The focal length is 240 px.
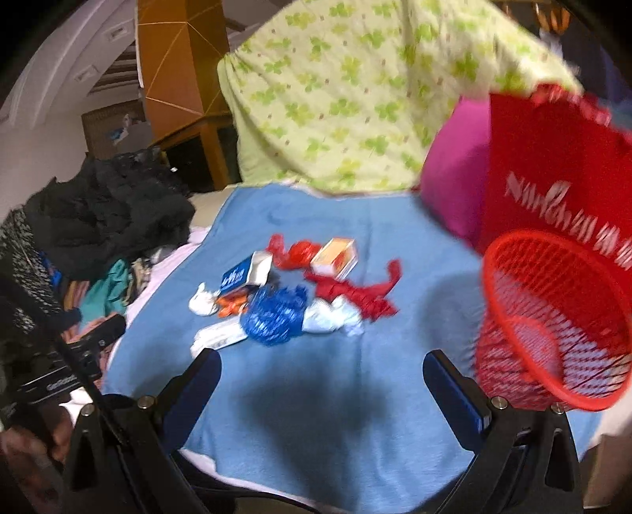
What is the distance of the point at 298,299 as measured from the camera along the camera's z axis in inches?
13.23

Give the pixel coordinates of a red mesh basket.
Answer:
(553, 316)

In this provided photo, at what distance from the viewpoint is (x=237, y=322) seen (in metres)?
0.344

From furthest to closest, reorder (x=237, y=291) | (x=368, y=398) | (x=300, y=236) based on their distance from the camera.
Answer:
1. (x=300, y=236)
2. (x=237, y=291)
3. (x=368, y=398)

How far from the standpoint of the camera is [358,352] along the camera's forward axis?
0.995 feet

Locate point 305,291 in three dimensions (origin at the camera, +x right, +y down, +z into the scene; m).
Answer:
(-0.023, 0.021, 0.350)

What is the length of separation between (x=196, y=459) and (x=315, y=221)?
61.6 centimetres

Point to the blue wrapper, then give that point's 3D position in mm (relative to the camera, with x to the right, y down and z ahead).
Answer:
(274, 316), at (-64, 54, 322)

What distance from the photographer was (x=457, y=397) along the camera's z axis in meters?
0.071

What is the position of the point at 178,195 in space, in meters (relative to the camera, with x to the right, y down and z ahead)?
(-0.556, -0.319, 0.783)

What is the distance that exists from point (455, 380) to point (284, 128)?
3.574 ft

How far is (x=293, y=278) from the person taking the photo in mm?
468

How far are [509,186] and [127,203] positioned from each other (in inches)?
37.09

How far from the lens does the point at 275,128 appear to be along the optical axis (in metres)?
0.893

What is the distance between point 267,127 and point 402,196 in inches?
25.72

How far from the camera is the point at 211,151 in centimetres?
93.9

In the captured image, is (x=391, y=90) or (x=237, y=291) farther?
(x=391, y=90)

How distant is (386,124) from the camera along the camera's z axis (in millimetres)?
838

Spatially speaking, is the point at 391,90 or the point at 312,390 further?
the point at 391,90
